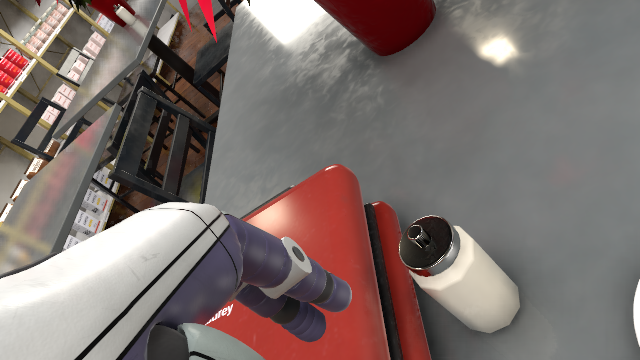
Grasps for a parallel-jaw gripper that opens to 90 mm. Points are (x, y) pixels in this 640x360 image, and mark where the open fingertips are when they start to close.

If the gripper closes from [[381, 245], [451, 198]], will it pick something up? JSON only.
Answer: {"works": false, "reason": "misses"}

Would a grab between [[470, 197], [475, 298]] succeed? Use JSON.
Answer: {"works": false, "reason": "slips"}

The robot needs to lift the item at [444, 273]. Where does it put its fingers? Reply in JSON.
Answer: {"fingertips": [[405, 287], [469, 221]]}

